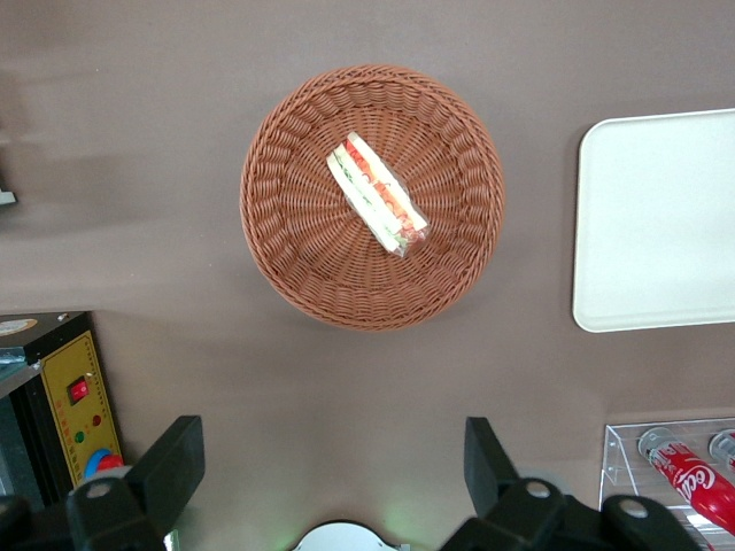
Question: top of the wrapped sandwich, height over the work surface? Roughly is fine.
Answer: Measured up from the work surface, the highest point of the wrapped sandwich is at 127 millimetres.

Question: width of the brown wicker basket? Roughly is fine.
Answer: From the image, the width of the brown wicker basket is estimated at 287 millimetres.

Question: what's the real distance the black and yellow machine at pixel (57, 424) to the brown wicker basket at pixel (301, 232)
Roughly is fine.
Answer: Measured point to point, the black and yellow machine at pixel (57, 424) and the brown wicker basket at pixel (301, 232) are 352 millimetres apart.

